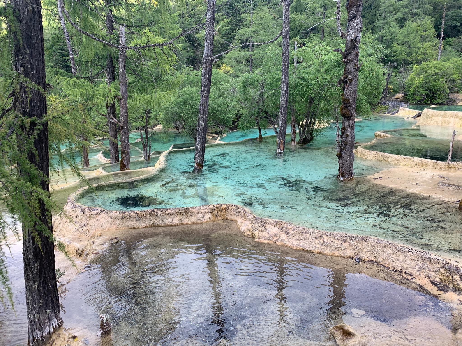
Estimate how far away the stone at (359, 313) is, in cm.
487.9
